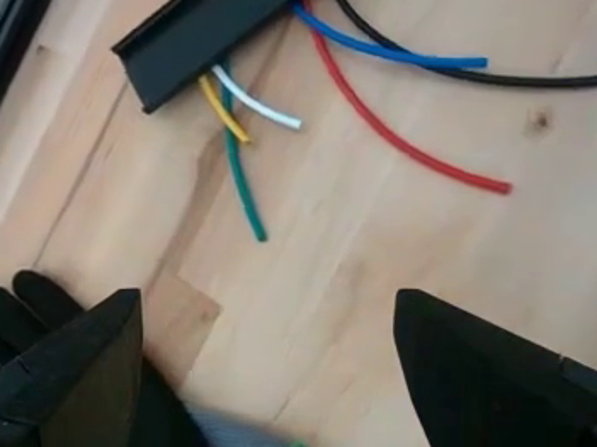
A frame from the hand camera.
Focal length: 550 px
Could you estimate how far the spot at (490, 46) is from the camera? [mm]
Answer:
Approximately 272mm
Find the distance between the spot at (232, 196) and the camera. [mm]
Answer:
Approximately 300mm
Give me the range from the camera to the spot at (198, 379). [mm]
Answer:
Approximately 287mm
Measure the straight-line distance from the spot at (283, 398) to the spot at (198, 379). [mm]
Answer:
Approximately 48mm
